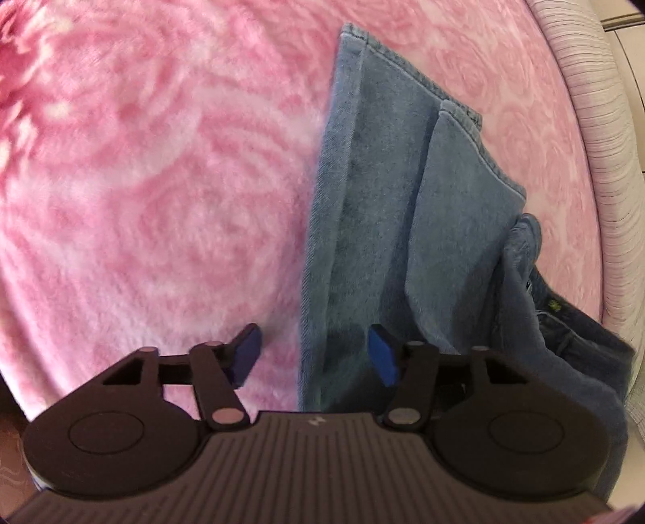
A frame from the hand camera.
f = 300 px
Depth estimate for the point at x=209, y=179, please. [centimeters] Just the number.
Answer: 14.1
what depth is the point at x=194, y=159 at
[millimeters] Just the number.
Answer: 136
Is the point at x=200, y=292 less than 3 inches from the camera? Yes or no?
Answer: no
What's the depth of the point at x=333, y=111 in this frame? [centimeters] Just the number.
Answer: 16.6
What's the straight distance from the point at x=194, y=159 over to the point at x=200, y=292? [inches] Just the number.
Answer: 2.6
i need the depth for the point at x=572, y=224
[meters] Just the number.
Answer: 0.381
